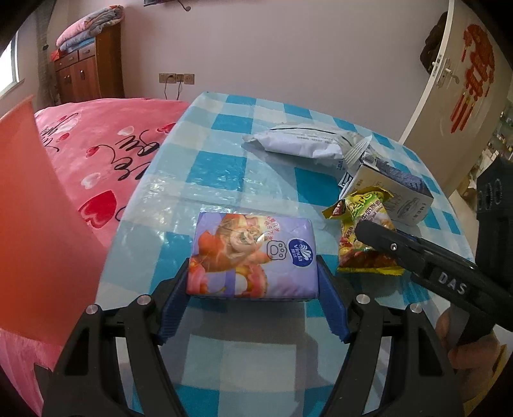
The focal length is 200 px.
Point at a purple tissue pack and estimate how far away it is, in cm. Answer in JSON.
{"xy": [253, 253], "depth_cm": 10.4}
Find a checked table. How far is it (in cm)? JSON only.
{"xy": [224, 179], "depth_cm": 19.2}
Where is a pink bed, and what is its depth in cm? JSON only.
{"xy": [106, 154], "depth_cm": 35.6}
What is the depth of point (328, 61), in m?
0.941
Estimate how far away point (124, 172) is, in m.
0.333
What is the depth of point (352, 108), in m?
1.148
